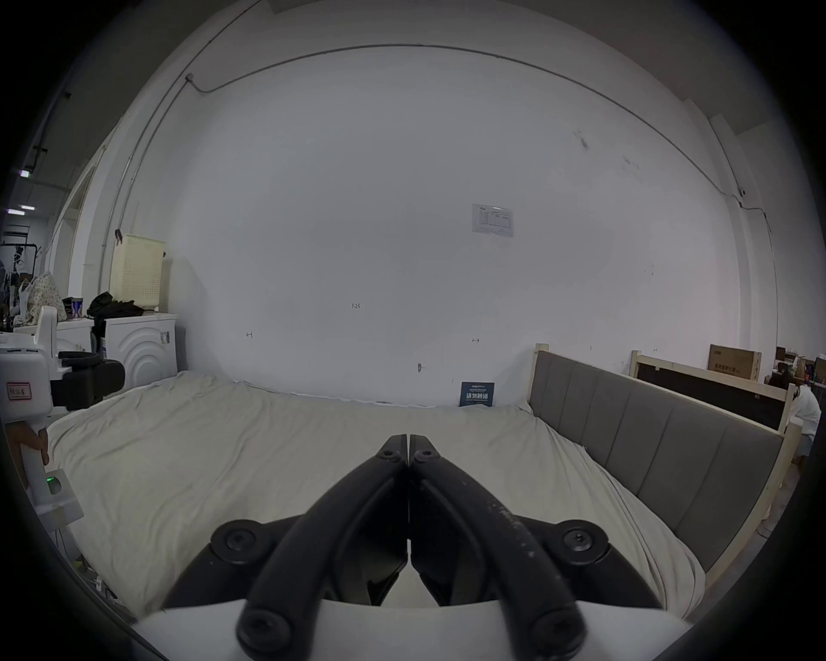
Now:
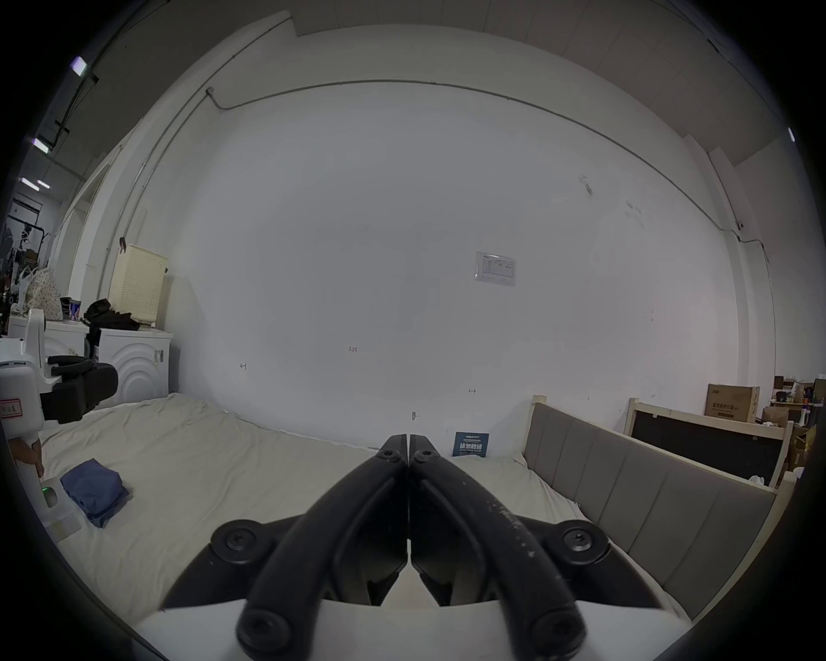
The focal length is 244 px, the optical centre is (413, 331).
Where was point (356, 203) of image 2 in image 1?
[350, 164]
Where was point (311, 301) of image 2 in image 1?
[311, 263]
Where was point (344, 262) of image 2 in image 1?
[342, 222]
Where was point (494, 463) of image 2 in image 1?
[500, 411]
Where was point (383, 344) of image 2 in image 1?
[385, 298]
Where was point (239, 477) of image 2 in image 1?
[252, 438]
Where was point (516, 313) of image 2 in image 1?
[516, 263]
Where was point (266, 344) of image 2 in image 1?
[270, 310]
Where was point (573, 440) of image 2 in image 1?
[576, 384]
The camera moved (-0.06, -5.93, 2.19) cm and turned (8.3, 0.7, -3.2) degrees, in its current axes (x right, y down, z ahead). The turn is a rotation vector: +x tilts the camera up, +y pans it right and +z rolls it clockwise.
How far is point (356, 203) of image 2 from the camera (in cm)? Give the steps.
Match in image 1: (350, 164)
Lens distortion: too large to triangulate
Depth ≈ 122.7 cm
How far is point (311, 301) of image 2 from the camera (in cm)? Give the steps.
Match in image 1: (311, 263)
Lens distortion: small
Corrected for the turn = (311, 263) rotated by (-8.3, -0.7, 3.2) degrees = (314, 294)
Disparity in y = 294 − 301 = -7 px, too small to triangulate
Depth ≈ 118.6 cm
